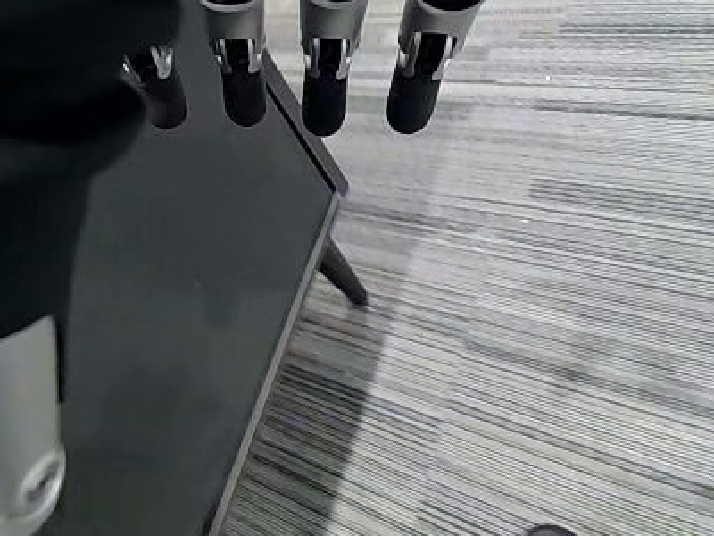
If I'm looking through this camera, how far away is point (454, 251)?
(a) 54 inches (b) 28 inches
b
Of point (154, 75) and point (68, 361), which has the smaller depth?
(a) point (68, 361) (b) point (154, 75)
b
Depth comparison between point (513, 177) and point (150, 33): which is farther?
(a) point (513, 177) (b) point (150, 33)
a
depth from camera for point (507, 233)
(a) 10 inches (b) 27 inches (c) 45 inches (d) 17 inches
b
